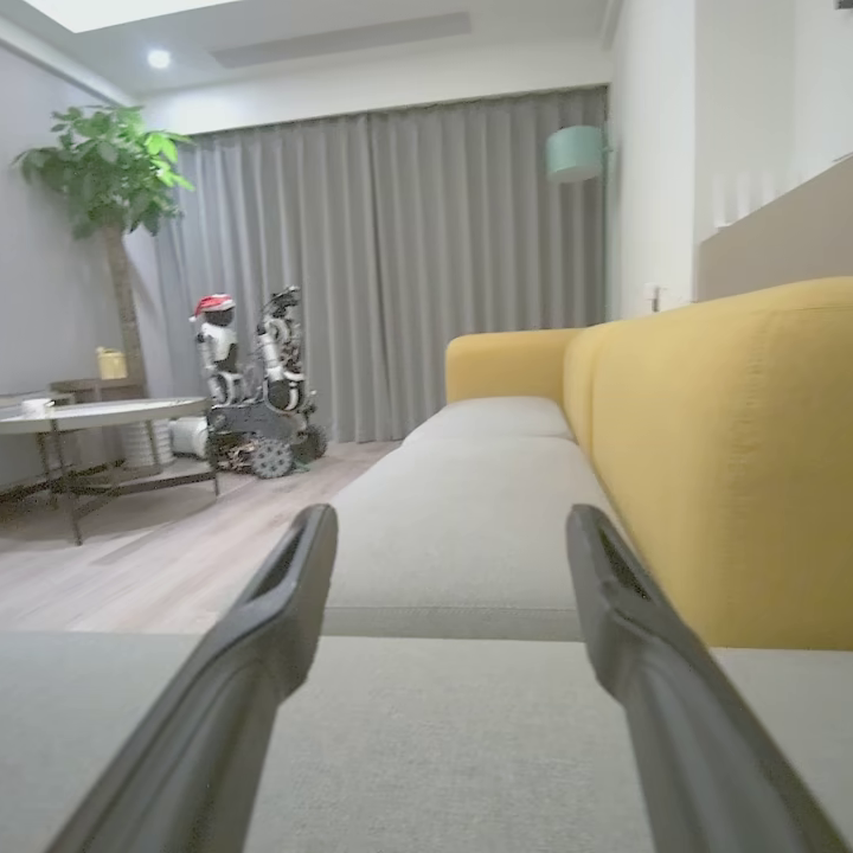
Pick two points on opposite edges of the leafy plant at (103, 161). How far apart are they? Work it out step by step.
True size ≈ 61.3 cm
Edges: (100, 105), (107, 230)
Apparent size = sqrt((107 - 100)^2 + (230 - 105)^2) = 125 px
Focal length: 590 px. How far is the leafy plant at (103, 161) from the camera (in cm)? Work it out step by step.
Distance = focal length * true size / apparent size = 590 * 61.3 / 125 = 289.3 cm
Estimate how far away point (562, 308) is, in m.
3.616
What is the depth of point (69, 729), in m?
0.415
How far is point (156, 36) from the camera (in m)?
3.114
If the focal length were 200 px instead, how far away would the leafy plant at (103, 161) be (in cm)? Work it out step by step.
Distance = focal length * true size / apparent size = 200 * 61.3 / 125 = 98.1 cm
